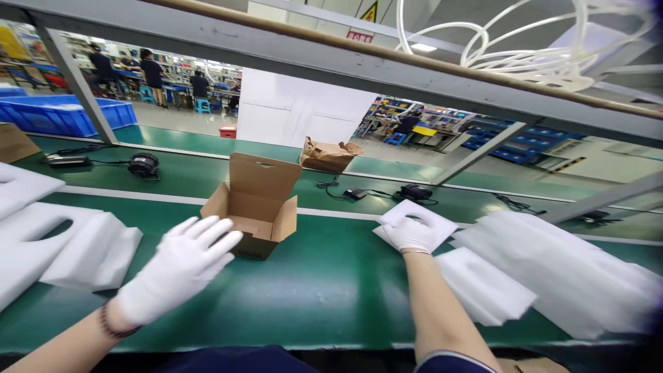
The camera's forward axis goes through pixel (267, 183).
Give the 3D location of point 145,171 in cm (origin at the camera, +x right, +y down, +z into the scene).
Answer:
(-48.1, -6.4, 63.4)

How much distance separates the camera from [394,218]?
0.505m

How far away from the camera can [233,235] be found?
0.251 m

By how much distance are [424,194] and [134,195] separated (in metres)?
1.276

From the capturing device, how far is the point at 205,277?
0.213 metres

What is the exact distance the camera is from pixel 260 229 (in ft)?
1.623

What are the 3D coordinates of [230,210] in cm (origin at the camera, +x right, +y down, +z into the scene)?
(-11.7, 11.2, 51.2)

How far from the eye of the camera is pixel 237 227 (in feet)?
1.574

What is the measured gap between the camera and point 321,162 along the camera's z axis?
3.087 feet

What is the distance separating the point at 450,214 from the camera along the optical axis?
50.16 inches

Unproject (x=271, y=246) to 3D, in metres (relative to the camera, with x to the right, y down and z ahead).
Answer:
(0.008, 0.206, 0.398)

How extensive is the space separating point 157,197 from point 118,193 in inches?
4.73

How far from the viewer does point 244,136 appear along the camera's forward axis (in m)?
1.954

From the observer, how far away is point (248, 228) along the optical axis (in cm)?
48.5

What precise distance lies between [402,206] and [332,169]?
1.605ft
